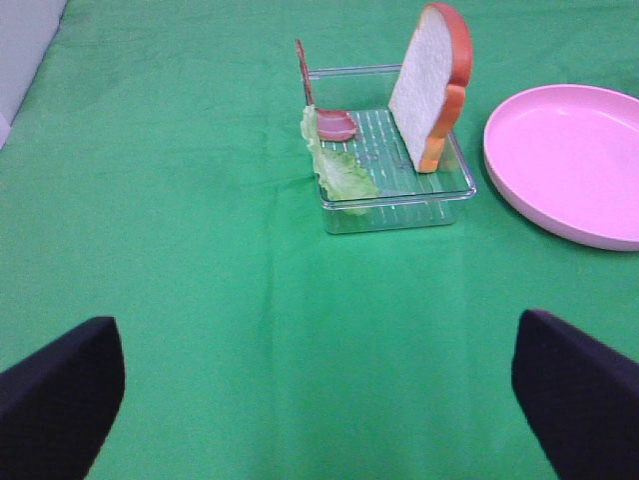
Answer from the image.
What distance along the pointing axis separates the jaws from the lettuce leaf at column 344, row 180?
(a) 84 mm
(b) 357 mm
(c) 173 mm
b
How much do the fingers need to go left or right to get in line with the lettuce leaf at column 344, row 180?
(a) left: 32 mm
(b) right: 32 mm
b
